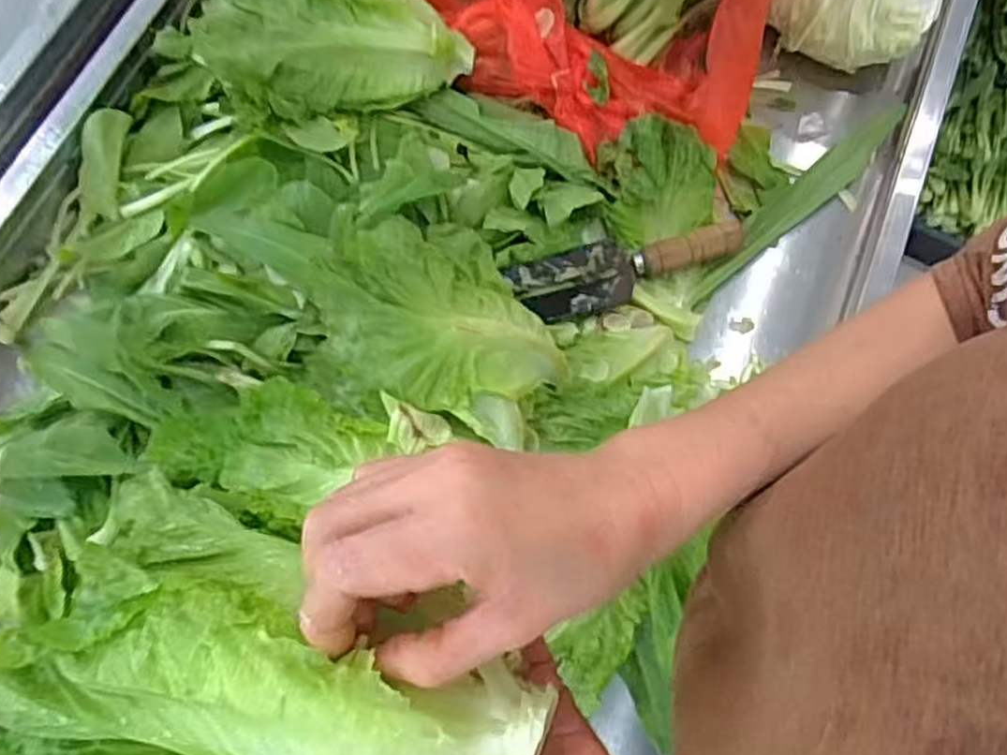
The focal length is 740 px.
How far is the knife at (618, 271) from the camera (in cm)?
67.9
